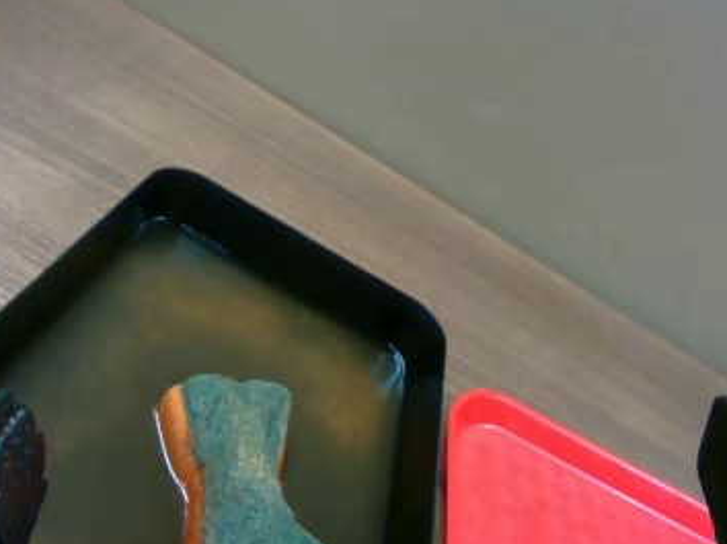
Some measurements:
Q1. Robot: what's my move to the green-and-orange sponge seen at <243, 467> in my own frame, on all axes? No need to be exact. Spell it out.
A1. left: five centimetres, down: thirteen centimetres, forward: eleven centimetres

